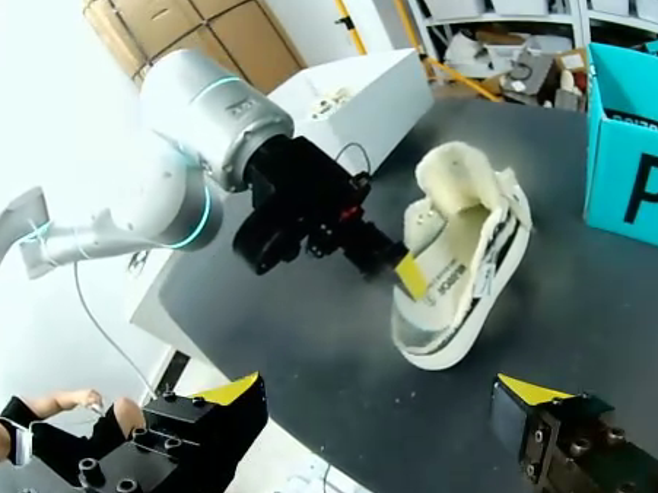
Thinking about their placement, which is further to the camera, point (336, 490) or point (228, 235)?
point (336, 490)

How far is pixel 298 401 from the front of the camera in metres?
0.33

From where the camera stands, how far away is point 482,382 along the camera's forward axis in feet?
0.81

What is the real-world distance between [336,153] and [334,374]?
0.34 metres

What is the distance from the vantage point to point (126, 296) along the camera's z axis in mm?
1154

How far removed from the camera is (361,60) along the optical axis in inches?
24.54

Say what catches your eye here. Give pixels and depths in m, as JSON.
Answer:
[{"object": "shoe", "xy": [461, 241], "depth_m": 0.283}]

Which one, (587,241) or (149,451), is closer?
(149,451)

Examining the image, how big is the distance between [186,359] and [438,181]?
183.9 centimetres

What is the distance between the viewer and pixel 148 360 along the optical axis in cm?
151.1

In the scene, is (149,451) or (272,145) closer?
(149,451)

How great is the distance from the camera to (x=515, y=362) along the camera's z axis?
24.2 cm

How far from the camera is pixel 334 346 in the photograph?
35.7cm

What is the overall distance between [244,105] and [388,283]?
26.2 centimetres

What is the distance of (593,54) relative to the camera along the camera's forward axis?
11.20 inches

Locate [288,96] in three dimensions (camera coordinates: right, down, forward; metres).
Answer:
(-0.121, -0.399, 0.754)

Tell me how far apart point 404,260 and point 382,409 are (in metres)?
0.16

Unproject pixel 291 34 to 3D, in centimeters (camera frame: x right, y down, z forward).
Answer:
(-27.5, -124.5, 149.4)
